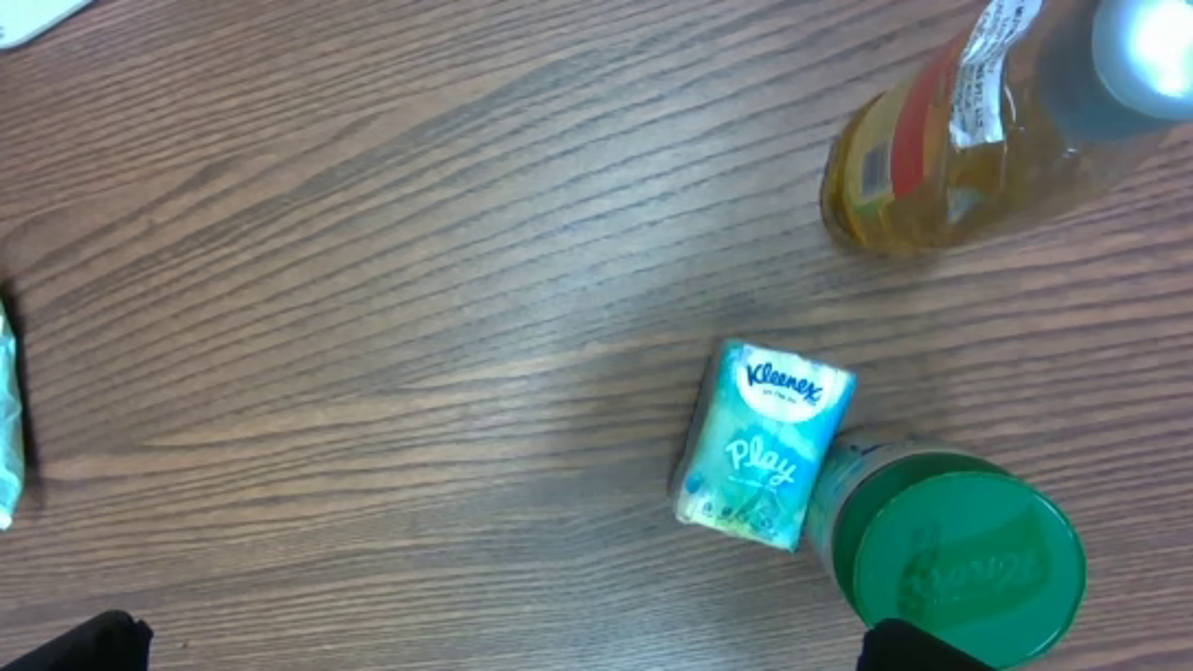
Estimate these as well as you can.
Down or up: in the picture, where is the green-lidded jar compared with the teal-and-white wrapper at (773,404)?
Down
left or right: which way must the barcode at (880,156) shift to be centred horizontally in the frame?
Left
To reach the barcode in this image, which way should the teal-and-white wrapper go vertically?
Up
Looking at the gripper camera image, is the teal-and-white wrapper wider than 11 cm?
Nope
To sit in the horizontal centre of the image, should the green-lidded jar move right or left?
Left
